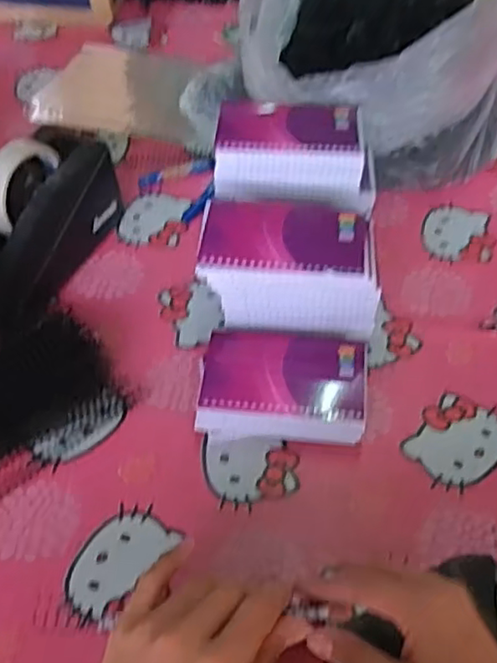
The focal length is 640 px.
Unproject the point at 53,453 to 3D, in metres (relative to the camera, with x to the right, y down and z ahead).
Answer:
(-0.156, 0.099, 0.522)

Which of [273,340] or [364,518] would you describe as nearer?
[364,518]

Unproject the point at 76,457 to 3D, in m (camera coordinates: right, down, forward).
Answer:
(-0.138, 0.102, 0.521)

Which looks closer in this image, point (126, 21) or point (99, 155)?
point (99, 155)

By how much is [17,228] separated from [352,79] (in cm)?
34.6

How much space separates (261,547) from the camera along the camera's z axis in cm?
46.9

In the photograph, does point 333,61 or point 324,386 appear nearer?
point 324,386

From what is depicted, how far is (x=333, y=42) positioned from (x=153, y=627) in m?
0.584

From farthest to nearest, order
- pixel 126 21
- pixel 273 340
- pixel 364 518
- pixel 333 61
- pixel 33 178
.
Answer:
pixel 126 21 > pixel 333 61 > pixel 33 178 > pixel 273 340 > pixel 364 518

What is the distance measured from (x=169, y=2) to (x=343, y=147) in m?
0.582

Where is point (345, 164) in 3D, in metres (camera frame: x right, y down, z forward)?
(0.087, -0.148, 0.573)

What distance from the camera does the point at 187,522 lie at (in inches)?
18.98

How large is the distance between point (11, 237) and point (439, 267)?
0.405 meters

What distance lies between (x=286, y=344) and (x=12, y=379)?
23.1 cm

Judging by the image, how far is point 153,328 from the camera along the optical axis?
600 millimetres

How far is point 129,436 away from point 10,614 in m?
0.155

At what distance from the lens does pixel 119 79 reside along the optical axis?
0.940 metres

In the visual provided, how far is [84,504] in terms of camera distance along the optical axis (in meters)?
0.494

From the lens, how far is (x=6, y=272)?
0.568 metres

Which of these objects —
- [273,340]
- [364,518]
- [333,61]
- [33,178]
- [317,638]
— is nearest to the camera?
[317,638]

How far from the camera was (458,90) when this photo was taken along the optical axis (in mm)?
652

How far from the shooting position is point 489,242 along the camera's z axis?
0.660 meters

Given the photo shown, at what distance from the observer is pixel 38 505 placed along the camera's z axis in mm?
496
